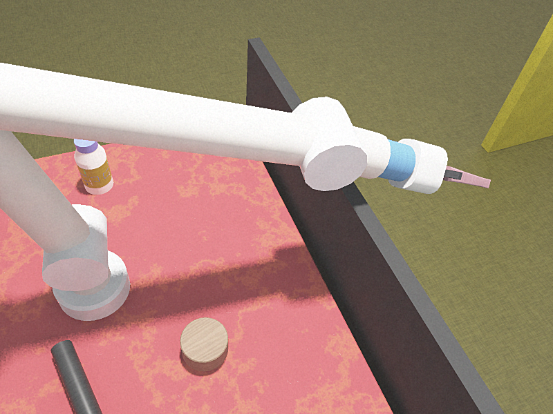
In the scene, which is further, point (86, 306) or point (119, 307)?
point (119, 307)

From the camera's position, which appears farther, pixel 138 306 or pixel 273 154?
pixel 138 306

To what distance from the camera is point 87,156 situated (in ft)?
2.257

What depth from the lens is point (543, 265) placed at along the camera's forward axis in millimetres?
1525

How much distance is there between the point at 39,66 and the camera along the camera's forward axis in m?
1.971

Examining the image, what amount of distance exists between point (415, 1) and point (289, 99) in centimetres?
218.4

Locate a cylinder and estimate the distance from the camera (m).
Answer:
(204,343), 0.576 m

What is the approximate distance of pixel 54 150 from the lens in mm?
1685

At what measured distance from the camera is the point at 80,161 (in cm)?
69.1

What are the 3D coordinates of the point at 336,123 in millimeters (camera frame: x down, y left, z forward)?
(-85, -61, 498)

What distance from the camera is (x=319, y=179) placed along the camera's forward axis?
1.678ft

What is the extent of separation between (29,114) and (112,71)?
1.739 metres

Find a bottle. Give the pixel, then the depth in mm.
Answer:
(93,166), 698 mm

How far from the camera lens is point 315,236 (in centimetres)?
71.3

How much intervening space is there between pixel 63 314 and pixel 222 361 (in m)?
0.213

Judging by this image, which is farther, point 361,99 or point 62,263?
point 361,99

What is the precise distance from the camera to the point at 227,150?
463 millimetres

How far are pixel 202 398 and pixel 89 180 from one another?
359 millimetres

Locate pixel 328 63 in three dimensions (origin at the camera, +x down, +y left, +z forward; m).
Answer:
(-0.632, -0.229, 2.130)
